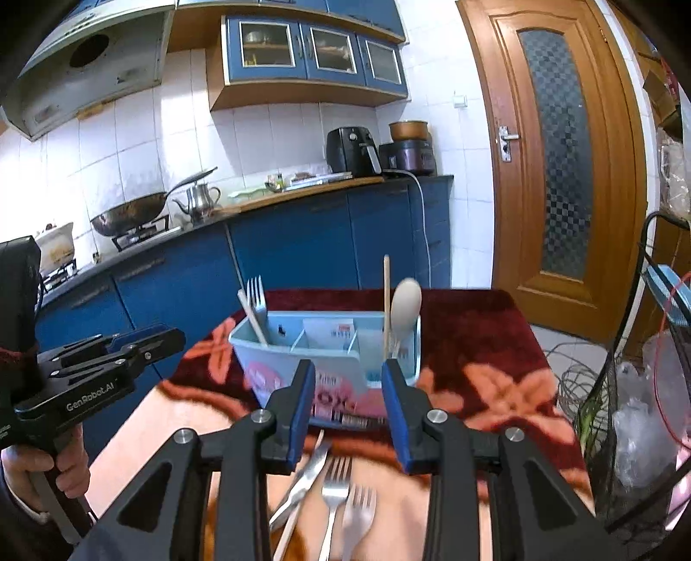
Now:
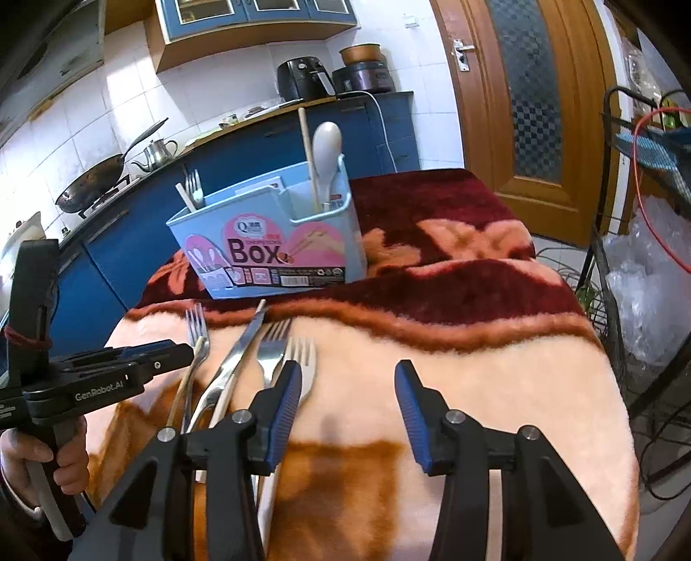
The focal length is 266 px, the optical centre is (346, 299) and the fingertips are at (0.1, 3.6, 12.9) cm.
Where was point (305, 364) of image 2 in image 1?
[366, 508]
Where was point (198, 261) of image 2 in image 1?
[258, 382]
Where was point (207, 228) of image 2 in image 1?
[278, 365]
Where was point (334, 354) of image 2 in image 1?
[389, 499]
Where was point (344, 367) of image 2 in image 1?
[397, 513]
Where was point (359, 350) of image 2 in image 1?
[410, 499]
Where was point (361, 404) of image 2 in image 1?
[409, 542]
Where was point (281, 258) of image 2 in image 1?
[348, 406]
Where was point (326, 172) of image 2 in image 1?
[400, 329]
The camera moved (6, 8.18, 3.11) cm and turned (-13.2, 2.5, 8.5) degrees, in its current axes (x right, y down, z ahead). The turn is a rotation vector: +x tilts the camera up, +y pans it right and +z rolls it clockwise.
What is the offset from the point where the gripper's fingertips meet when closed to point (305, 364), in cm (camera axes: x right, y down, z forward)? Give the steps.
In image 1: (366, 508)
Lens distortion: too large to triangulate
Depth: about 18.1 cm
Right of the camera: about -2.9 cm
Down from the camera: about 4.6 cm
Offset = (right, down, depth) - fingertips = (-2.9, 4.6, 18.1) - (0.1, 3.6, 12.9) = (-3.0, 1.0, 5.2) cm
If I closed now, would that point be between the fingertips? no
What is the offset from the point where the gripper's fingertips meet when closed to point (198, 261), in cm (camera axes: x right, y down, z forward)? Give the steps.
In image 1: (258, 382)
Lens distortion: too large to triangulate
Depth: about 25.0 cm
Right of the camera: about -15.8 cm
Down from the camera: about -4.1 cm
Offset = (right, down, depth) - fingertips = (-15.8, -4.1, 25.0) - (0.1, 3.6, 12.9) = (-15.9, -7.7, 12.1) cm
If I closed now, would that point be between the fingertips? no
